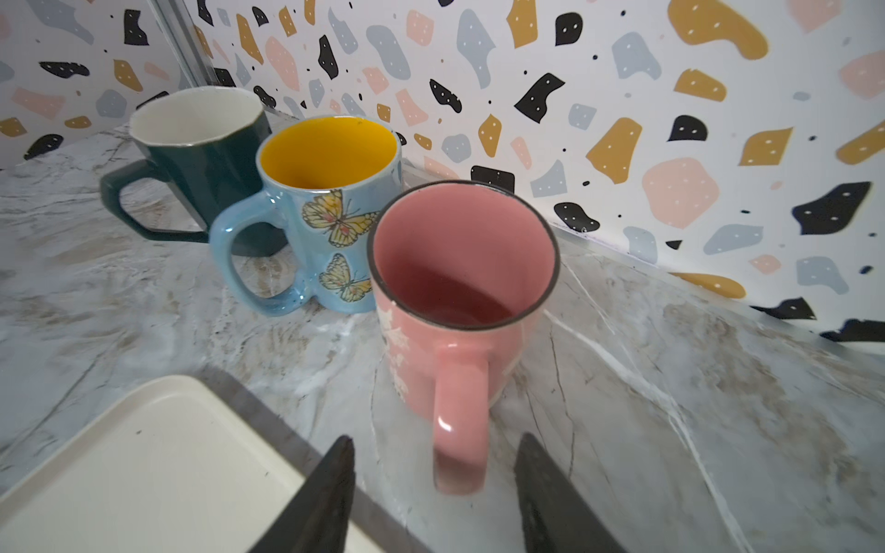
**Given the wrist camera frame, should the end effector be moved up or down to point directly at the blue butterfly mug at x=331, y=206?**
Up

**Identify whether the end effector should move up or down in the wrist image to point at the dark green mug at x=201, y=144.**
Up

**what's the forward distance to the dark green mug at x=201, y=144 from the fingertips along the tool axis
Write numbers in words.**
One hundred forty-eight millimetres

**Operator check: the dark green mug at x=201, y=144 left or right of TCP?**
Left

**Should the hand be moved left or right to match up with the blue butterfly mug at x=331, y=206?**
Left

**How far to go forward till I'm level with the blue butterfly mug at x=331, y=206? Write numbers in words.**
One hundred seven millimetres

